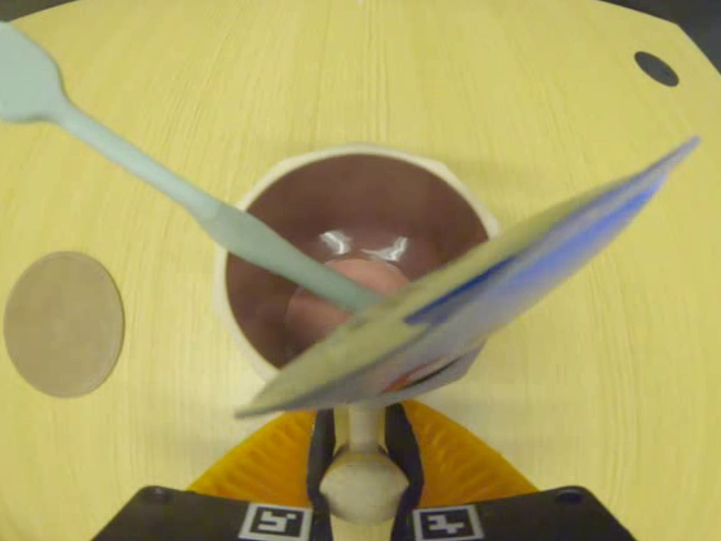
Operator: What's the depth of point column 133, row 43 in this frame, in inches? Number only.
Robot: 10.4
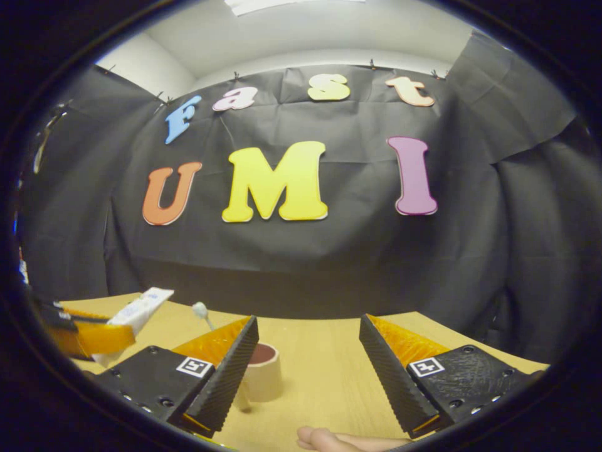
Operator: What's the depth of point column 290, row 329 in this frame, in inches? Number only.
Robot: 19.3
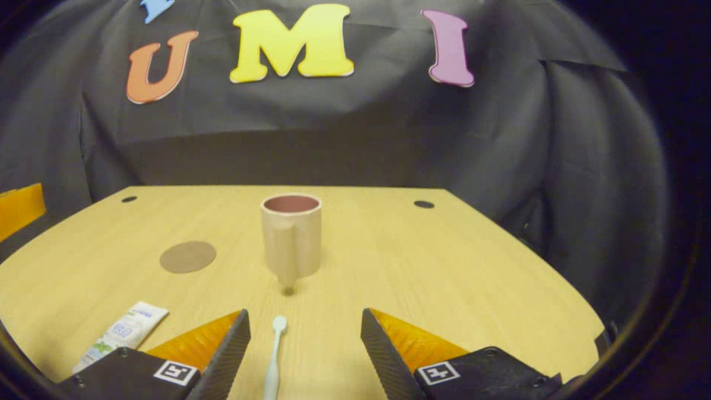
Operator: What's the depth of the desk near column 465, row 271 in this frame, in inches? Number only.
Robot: 12.7
